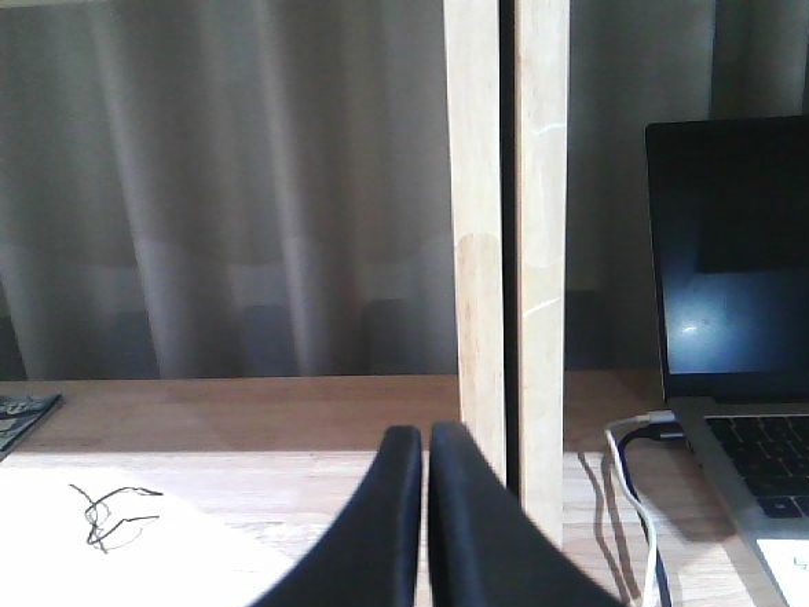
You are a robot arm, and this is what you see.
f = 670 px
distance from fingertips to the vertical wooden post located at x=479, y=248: 5 inches
